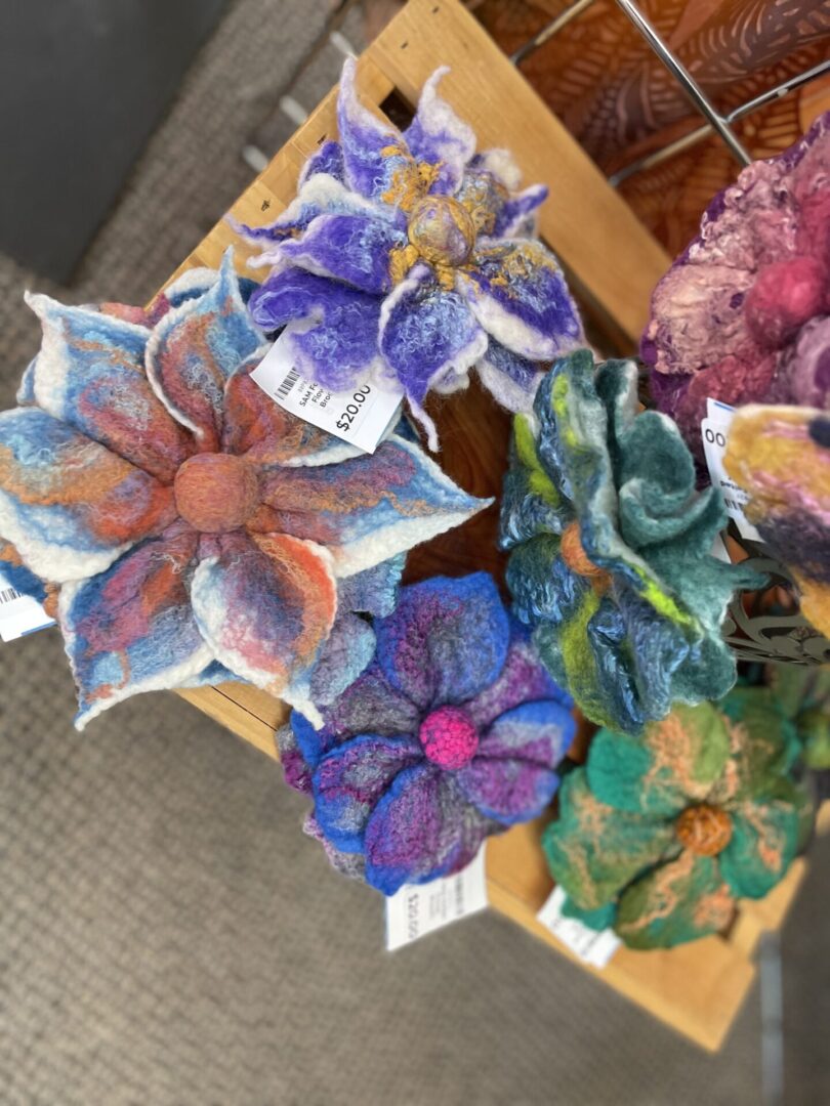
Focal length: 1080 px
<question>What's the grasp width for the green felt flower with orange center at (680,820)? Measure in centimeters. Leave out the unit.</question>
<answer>9.8</answer>
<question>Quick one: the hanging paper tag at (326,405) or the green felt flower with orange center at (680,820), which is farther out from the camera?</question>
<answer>green felt flower with orange center</answer>
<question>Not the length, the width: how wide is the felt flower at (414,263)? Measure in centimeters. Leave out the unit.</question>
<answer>10.6</answer>
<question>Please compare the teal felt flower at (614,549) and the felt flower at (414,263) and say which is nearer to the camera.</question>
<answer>teal felt flower</answer>
